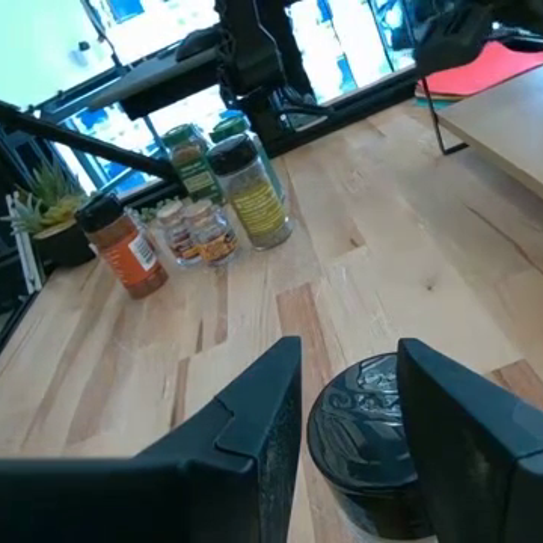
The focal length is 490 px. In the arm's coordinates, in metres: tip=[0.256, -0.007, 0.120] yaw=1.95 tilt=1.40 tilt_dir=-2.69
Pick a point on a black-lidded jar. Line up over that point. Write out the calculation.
Black-lidded jar: pixel (355, 424)
Going straight down, the gripper lands at: (383, 428)
Offset right in the image ≈ -0.007 m
Offset up in the image ≈ 0.004 m
Image right, in the arm's axes = (cos(yaw), sin(yaw)) = (cos(1.95), sin(1.95)) = (-0.370, 0.929)
Image up, in the arm's axes = (-sin(yaw), cos(yaw)) = (-0.929, -0.370)
Move = offset right × image right + offset up × image up = -0.007 × (-0.370, 0.929) + 0.004 × (-0.929, -0.370) = (-0.001, -0.008) m
New position = tip + move = (0.256, -0.007) + (-0.001, -0.008) = (0.255, -0.015) m
Length of the move = √((-0.001)² + (-0.008)²) = 0.008 m
Already lined up (within 0.02 m)? 0.008 < 0.02, so yes
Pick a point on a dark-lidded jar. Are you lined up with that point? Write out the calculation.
Dark-lidded jar: pixel (121, 243)
Going straight down, the gripper lands at: (383, 428)
Offset right in the image ≈ -0.231 m
Offset up in the image ≈ 0.335 m
Image right, in the arm's axes = (cos(yaw), sin(yaw)) = (cos(1.95), sin(1.95)) = (-0.370, 0.929)
Image up, in the arm's axes = (-sin(yaw), cos(yaw)) = (-0.929, -0.370)
Move = offset right × image right + offset up × image up = -0.231 × (-0.370, 0.929) + 0.335 × (-0.929, -0.370) = (-0.226, -0.339) m
New position = tip + move = (0.256, -0.007) + (-0.226, -0.339) = (0.030, -0.346) m
Length of the move = √((-0.226)² + (-0.339)²) = 0.407 m
Lined up (within 0.02 m)? 0.407 ≥ 0.02, so no
